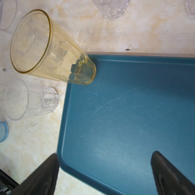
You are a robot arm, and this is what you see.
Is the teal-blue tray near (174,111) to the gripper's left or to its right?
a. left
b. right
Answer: b
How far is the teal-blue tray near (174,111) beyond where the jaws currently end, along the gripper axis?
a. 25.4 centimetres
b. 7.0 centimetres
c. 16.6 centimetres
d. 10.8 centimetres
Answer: d
